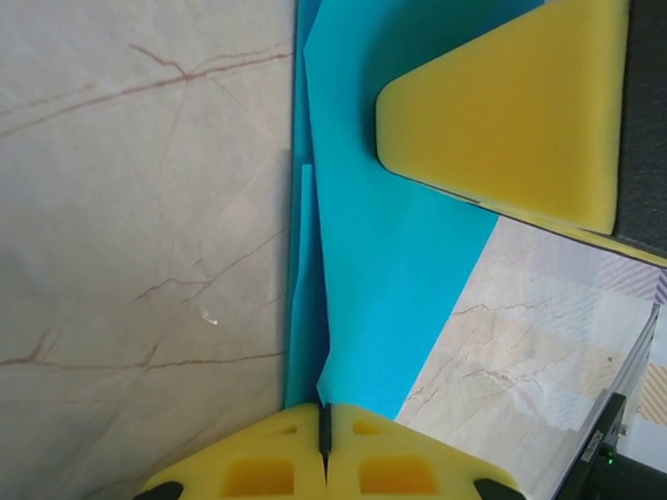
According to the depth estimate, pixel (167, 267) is 63 mm from the camera.
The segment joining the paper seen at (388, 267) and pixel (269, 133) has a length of 42 mm.
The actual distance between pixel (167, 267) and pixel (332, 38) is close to 46 mm.
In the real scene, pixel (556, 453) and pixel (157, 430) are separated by 304 mm, point to point.
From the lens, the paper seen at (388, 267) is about 101 mm away.
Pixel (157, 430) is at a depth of 67 mm.
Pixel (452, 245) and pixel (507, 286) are 57 mm apart.
